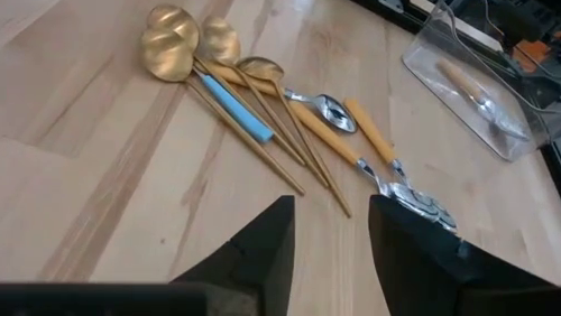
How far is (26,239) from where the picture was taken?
225 millimetres

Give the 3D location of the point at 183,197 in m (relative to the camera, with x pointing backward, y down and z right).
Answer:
(-0.280, 0.030, -0.073)

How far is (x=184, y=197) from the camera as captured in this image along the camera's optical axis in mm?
281

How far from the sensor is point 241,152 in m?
0.328

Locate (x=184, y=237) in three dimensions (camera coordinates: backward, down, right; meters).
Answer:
(-0.264, 0.056, -0.068)

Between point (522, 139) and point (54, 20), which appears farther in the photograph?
point (522, 139)

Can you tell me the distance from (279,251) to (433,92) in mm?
527

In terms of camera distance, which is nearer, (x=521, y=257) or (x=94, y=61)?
(x=94, y=61)

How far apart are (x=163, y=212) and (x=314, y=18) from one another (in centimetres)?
37.4

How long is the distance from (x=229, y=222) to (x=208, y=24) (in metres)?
0.205

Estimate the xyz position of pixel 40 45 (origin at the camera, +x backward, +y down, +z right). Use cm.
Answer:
(-30.7, -9.5, -20.0)

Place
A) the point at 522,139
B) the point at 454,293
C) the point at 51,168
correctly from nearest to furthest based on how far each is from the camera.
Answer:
the point at 454,293
the point at 51,168
the point at 522,139

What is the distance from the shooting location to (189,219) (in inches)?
10.74

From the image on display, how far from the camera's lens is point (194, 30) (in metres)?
0.357

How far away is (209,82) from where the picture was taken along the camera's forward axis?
0.350m

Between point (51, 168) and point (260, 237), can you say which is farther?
point (51, 168)

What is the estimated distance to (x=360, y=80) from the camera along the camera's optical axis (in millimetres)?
474

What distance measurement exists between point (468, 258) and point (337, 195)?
27.5cm

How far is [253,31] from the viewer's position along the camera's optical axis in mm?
440

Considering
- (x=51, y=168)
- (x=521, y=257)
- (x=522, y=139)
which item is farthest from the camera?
(x=522, y=139)

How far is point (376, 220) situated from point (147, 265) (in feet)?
0.631

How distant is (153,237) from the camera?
25.5 cm

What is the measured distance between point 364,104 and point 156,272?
1.010 feet
